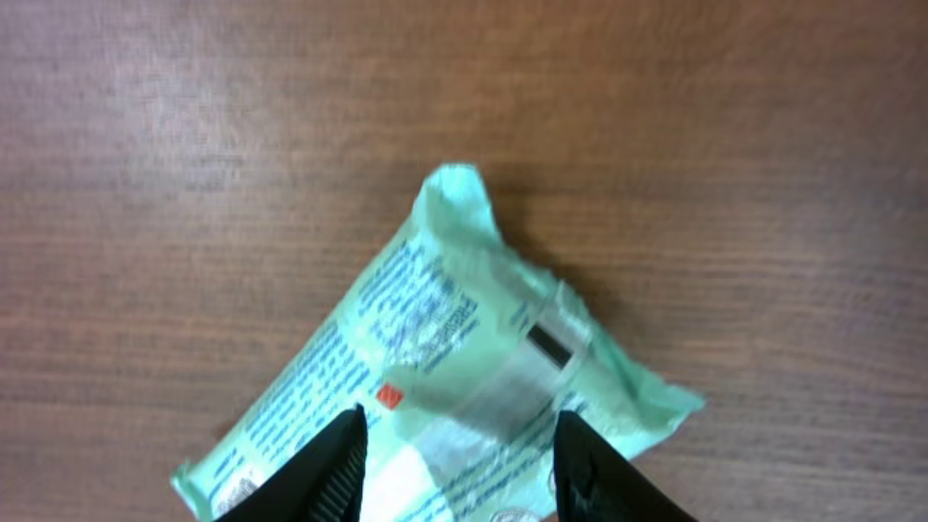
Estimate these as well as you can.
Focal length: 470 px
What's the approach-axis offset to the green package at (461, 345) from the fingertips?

Around 0.010 metres forward.

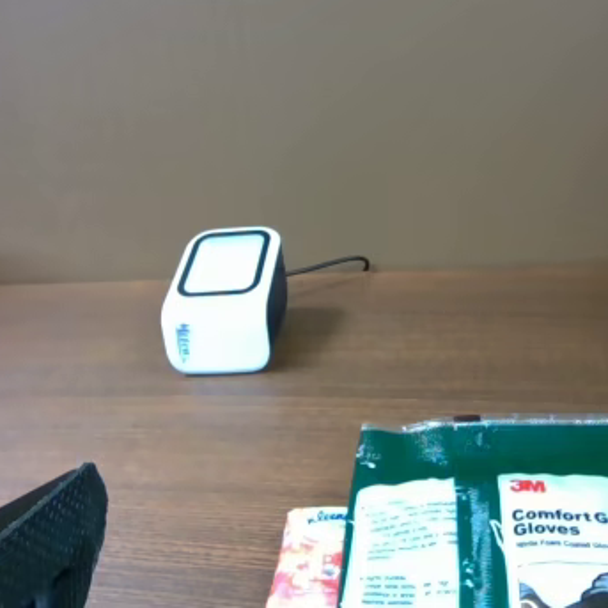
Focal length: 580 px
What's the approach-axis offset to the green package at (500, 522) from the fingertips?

Around 0.112 metres forward.

